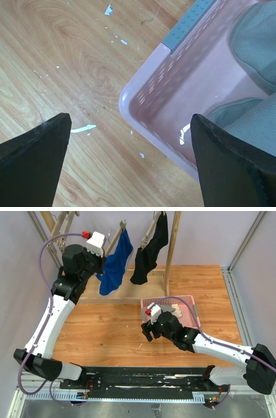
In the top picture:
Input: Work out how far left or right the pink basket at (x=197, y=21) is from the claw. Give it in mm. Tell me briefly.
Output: Roughly 51 millimetres to the right.
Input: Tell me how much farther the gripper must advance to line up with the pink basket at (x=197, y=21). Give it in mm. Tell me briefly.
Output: The pink basket at (x=197, y=21) is 91 millimetres ahead.
